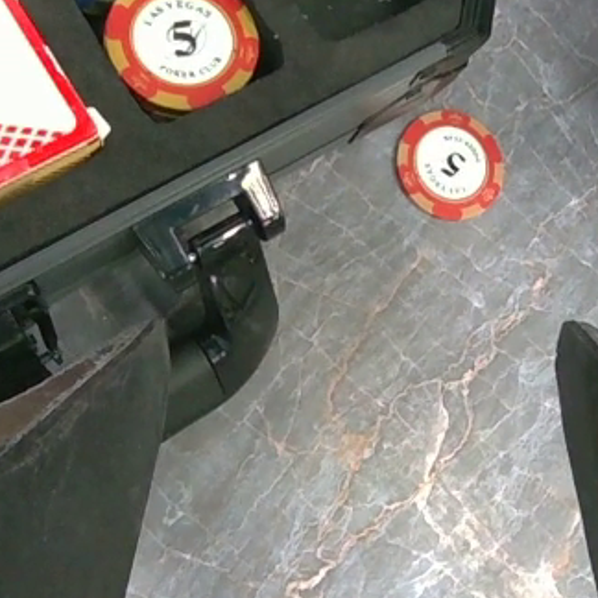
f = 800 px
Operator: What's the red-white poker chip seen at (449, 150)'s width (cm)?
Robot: That'd be about 3.9cm.
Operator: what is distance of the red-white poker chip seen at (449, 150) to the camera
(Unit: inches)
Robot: I'd say 11.0in.
